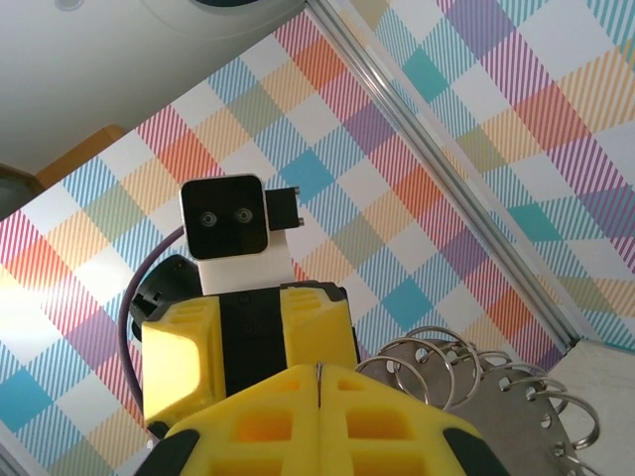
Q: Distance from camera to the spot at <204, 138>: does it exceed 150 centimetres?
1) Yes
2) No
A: 2
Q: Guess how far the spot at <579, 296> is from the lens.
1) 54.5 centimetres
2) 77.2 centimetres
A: 2
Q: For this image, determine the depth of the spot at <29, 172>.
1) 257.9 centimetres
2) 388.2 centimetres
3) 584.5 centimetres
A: 1
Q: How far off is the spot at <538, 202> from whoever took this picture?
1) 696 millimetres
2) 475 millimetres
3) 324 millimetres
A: 1
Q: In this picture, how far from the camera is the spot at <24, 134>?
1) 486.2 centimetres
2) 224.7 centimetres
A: 2
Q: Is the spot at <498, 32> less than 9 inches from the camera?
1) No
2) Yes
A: 1
